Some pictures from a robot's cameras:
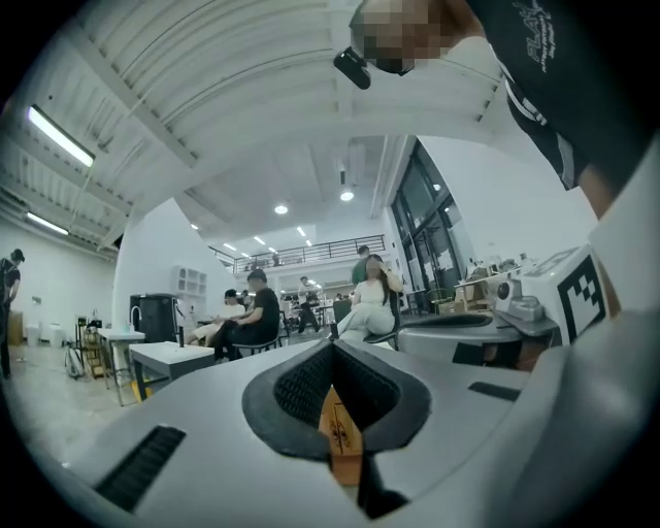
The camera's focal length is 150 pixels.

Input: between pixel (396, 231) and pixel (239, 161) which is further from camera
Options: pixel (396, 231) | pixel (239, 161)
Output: pixel (396, 231)
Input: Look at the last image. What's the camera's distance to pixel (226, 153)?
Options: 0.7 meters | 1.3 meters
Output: 1.3 meters
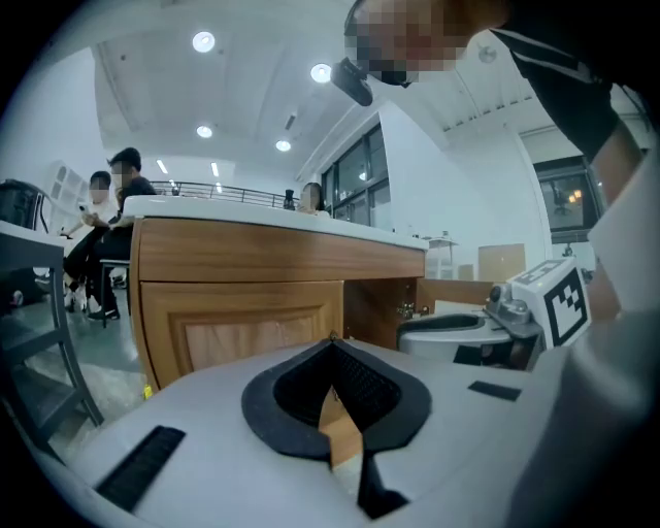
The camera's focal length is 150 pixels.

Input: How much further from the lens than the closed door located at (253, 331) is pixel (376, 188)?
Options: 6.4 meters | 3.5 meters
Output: 3.5 meters
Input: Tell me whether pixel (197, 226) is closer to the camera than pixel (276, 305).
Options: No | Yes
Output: Yes
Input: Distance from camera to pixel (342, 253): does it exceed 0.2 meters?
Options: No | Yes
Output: Yes
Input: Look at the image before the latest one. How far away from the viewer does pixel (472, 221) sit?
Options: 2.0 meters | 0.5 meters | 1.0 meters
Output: 2.0 meters
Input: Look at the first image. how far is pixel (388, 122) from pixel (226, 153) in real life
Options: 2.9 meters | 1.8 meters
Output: 1.8 meters
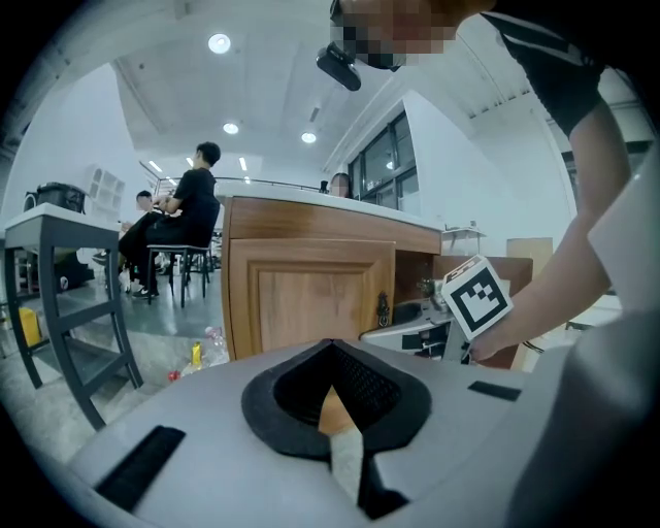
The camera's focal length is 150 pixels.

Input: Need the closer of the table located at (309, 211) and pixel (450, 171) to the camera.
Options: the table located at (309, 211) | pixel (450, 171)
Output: the table located at (309, 211)
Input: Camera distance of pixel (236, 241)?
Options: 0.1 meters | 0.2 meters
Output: 0.2 meters
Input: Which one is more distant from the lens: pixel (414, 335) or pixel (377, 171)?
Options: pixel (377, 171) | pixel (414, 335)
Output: pixel (377, 171)
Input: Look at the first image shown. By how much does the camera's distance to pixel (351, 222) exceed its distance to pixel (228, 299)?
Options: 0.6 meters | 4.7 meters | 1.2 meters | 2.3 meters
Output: 4.7 meters
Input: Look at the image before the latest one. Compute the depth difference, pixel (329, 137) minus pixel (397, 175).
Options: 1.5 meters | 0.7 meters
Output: 1.5 meters
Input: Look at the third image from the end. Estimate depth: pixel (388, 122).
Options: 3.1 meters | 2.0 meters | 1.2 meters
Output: 1.2 meters
